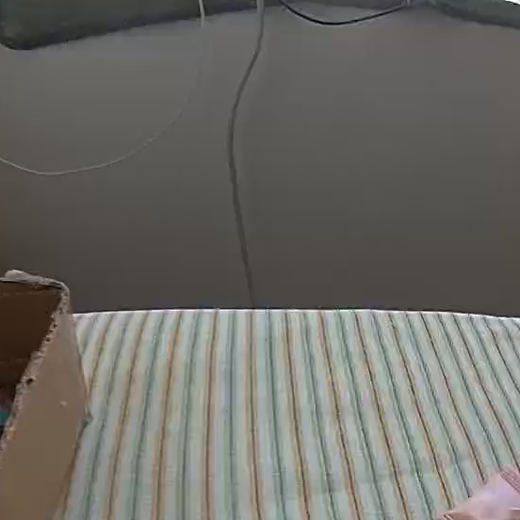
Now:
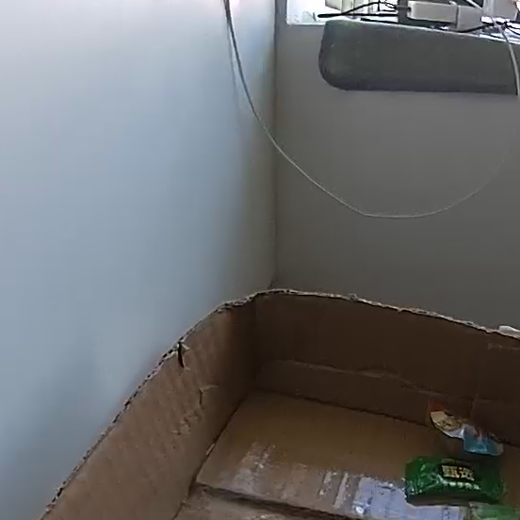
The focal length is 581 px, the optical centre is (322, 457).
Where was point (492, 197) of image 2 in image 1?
[186, 130]
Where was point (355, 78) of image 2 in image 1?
[34, 36]
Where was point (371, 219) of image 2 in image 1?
[66, 179]
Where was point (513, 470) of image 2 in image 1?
hidden
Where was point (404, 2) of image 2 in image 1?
out of view
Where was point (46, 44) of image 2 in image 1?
out of view
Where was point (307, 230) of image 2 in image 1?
[8, 202]
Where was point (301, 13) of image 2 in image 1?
out of view
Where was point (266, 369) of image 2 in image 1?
out of view
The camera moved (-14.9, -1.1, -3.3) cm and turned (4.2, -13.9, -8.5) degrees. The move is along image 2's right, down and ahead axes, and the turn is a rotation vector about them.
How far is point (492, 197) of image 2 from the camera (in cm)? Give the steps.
Match in image 1: (186, 130)
Lens distortion: too large to triangulate
Estimated depth ≈ 57.5 cm
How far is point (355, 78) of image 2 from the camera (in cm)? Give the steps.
Match in image 1: (34, 36)
Lens distortion: too large to triangulate
Estimated depth ≈ 51.4 cm
